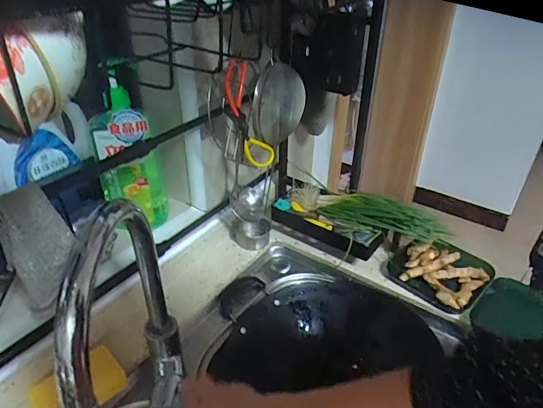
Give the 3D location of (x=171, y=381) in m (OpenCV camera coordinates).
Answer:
(-0.130, 0.231, 0.552)

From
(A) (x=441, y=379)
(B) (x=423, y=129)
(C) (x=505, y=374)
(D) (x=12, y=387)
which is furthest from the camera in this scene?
(B) (x=423, y=129)

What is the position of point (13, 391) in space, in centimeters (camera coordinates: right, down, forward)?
(-32.6, 23.7, 53.5)

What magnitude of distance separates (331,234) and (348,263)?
2.51 inches

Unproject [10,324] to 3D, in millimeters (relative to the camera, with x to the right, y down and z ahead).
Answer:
(-328, 151, 530)

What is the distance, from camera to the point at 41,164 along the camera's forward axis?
0.680m

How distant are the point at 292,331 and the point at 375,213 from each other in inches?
9.96

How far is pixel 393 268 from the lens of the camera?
0.750m

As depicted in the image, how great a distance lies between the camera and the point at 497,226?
215.2 cm

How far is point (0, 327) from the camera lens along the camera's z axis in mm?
526

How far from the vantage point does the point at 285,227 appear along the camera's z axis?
82.5 cm

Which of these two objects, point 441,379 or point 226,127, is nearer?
point 441,379

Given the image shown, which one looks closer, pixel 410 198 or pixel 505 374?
pixel 505 374

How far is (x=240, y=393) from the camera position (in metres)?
0.472

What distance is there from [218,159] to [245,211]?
0.106 meters

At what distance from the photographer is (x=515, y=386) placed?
28.0 cm

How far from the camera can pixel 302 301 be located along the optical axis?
77.6 centimetres

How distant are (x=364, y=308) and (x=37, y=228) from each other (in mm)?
533

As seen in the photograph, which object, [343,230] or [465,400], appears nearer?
[465,400]

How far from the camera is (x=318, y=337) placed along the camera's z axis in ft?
2.439

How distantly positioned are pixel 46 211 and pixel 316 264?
0.493 meters

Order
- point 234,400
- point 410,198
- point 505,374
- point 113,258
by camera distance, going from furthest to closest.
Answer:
point 410,198
point 113,258
point 234,400
point 505,374

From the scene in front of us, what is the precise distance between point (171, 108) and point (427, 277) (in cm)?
51.7
